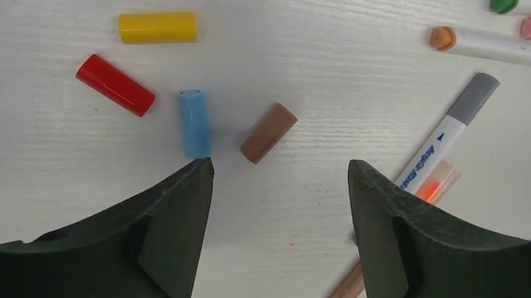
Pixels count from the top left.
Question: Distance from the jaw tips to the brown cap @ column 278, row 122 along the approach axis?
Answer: About 3.1 cm along the axis.

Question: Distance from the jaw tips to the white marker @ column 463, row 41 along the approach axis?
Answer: About 6.9 cm along the axis.

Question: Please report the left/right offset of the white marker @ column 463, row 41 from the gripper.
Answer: 9.2 cm to the right to line up with the white marker @ column 463, row 41.

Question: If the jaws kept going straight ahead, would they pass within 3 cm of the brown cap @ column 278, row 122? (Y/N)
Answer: Y.

